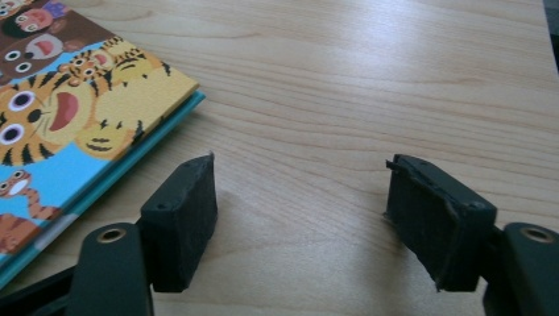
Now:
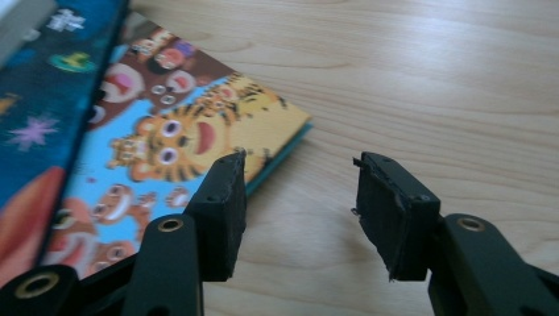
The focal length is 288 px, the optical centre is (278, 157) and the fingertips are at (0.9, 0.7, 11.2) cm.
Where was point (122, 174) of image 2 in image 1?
out of view
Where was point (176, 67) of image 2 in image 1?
[40, 30]
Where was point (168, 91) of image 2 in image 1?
[25, 58]
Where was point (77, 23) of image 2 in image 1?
out of view
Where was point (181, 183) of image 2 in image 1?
[24, 166]
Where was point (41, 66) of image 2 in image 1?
out of view
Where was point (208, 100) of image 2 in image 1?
[76, 67]
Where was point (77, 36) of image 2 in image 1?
out of view
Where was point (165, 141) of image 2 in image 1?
[10, 116]
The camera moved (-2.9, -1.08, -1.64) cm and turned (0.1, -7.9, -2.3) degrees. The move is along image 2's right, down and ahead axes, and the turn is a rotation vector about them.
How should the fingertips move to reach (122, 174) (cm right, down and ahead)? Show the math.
In image 1: out of view, so can't triangulate
Depth by eye ≈ 12.6 cm
Right of the camera = (x - centre x) × depth / focal length = (122 - 278) × 12.6 / 288 = -6.8 cm
Down from the camera = (y - centre y) × depth / focal length = (174 - 157) × 12.6 / 288 = 0.7 cm
From the fingertips = (right, down, depth) - fingertips = (-6.8, 0.7, 12.6) - (0.9, 0.7, 11.2) = (-7.7, 0.0, 1.4) cm
Between the fingers? no
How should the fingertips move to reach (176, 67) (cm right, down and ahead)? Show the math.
In image 1: (40, 30)
Lens distortion: small
Corrected for the turn = (40, 30) rotated by (-0.1, 7.9, 2.3) degrees = (105, 35)
Parallax in x = 105 - 176 = -71 px
Pixels from centre = 105 - 278 = -173 px
Depth = (focal length × move right - pixels from centre × move ahead) / parallax = (288 × (-2.9) - (-173) × (-1.64)) / (-71) = (-835.2 - 283.72) / (-71) = -1118.92 / (-71) = 15.8 cm
Right of the camera = (x - centre x) × depth / focal length = (176 - 278) × 15.8 / 288 = -5.6 cm
Down from the camera = (y - centre y) × depth / focal length = (67 - 157) × 15.8 / 288 = -4.9 cm
From the fingertips = (right, down, depth) - fingertips = (-5.6, -4.9, 15.8) - (0.9, 0.7, 11.2) = (-6.5, -5.6, 4.6) cm
Between the fingers? no
